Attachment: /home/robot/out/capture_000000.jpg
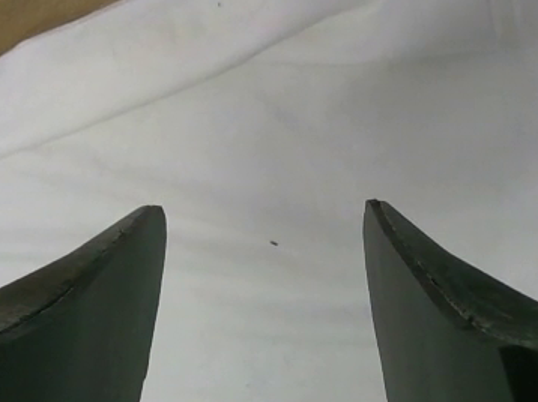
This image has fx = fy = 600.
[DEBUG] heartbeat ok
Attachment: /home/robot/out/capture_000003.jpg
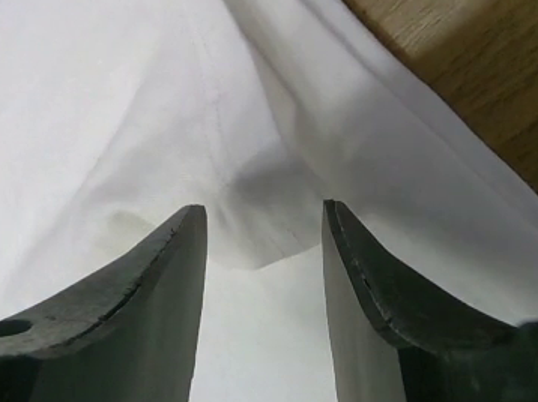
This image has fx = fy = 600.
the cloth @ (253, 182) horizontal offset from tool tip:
left by 0.4 centimetres
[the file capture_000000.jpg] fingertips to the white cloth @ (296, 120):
7.5 centimetres
